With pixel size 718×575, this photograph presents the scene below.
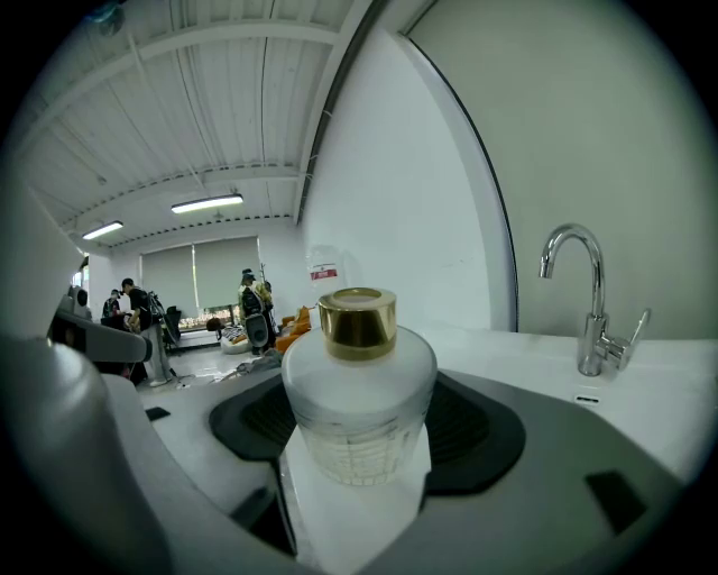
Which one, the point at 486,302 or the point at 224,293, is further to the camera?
the point at 224,293

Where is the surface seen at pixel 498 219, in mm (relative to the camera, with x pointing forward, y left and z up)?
(421, -431, 208)

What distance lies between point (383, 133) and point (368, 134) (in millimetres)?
179

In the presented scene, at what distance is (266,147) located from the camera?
1.689 meters

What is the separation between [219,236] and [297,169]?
2758 mm

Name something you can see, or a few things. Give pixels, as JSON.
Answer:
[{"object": "chrome faucet", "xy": [591, 343]}, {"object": "gold cap", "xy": [357, 321]}]

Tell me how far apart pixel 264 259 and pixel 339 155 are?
3.368 metres

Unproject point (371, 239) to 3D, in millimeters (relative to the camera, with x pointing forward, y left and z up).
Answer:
(923, -63, 260)

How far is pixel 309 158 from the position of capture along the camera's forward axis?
6.190 feet

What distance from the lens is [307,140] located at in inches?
61.56

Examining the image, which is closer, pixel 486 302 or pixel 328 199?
pixel 486 302

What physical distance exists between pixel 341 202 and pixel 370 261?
66.5 cm

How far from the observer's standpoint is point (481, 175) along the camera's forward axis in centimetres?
41.0

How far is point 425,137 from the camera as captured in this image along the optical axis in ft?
1.527

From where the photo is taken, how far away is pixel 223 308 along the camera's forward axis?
346.5 centimetres

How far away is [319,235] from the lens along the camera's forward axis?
7.093 feet

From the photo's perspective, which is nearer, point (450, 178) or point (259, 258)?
point (450, 178)

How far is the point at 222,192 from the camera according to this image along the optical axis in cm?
228.8
